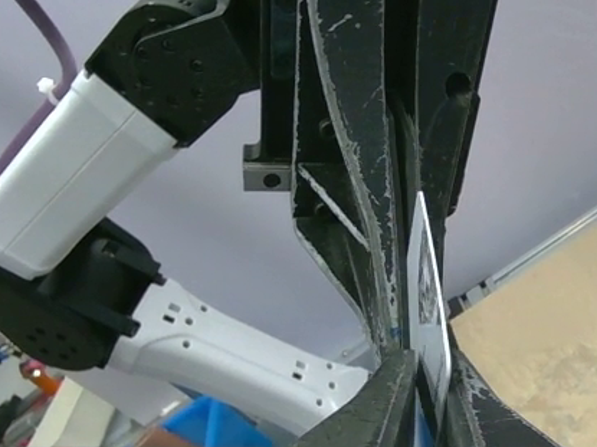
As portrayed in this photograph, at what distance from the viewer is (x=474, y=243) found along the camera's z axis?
2.564 ft

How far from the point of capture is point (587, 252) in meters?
0.668

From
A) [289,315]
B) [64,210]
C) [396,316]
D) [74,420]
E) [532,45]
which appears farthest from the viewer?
[74,420]

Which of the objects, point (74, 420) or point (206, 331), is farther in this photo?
point (74, 420)

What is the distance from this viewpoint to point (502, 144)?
71.6 cm

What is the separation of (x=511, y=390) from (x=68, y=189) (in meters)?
0.455

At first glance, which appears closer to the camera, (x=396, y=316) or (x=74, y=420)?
(x=396, y=316)

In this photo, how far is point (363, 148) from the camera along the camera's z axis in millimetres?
169

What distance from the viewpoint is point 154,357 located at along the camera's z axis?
478mm

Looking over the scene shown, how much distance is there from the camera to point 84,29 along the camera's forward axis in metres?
0.657

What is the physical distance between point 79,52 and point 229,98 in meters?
0.419

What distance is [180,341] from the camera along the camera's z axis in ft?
1.575

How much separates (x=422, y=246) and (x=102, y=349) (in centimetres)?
36.2

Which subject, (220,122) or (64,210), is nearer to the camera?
(64,210)

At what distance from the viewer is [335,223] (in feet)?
0.693

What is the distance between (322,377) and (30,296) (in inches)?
8.18

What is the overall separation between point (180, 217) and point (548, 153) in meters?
0.439

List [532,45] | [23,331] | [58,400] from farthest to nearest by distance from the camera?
[58,400] > [532,45] > [23,331]

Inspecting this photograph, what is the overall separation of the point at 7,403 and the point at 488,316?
1341mm

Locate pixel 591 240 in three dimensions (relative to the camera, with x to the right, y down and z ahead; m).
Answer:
(0.339, 0.019, 0.676)

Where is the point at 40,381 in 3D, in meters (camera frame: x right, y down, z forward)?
(-0.573, 0.364, 1.555)

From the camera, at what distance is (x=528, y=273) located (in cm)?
71.4

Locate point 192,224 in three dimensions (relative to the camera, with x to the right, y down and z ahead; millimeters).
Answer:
(-117, 3, 757)
